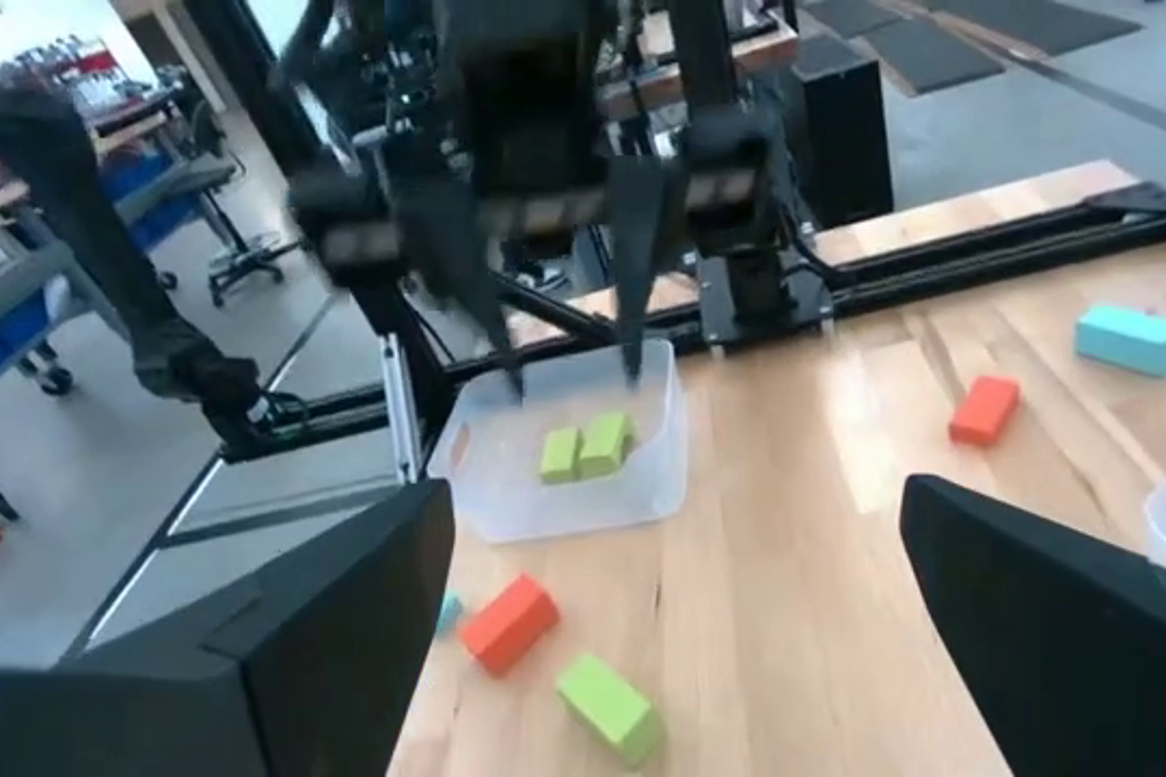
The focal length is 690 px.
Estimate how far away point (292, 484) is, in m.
2.30
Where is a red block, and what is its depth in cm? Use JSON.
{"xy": [994, 398], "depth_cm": 50.3}
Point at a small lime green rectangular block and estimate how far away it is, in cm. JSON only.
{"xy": [599, 693], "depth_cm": 40.1}
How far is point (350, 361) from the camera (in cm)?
286.5
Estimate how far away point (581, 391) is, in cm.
63.1
